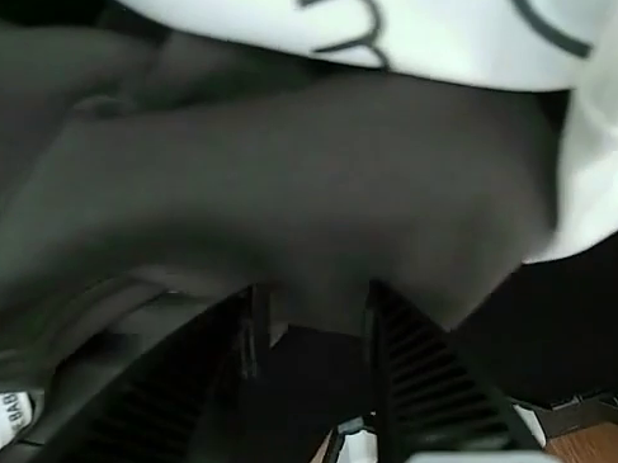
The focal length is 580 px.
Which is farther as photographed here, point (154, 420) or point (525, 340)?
point (525, 340)

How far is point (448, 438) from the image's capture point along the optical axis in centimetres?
8.5

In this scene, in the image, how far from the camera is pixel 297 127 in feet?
0.412

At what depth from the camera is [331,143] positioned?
12.6 cm

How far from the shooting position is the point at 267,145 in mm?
125

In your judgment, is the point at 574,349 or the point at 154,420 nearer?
the point at 154,420

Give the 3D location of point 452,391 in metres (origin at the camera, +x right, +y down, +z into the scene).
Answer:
(0.024, 0.026, 0.095)

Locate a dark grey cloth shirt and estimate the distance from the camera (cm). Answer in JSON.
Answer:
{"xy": [241, 182], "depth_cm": 12.7}

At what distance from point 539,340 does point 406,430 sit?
0.471 ft

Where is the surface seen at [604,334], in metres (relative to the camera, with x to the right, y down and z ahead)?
(0.108, 0.037, 0.210)

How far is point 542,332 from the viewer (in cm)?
20.9

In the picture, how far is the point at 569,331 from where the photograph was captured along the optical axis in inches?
8.21

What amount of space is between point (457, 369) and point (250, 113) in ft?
0.225

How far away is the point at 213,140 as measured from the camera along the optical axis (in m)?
0.126

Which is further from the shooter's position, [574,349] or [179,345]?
[574,349]

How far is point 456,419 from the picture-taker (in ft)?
0.293

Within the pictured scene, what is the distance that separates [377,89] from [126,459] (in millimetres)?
87

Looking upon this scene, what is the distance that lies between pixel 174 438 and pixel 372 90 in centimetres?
8.1
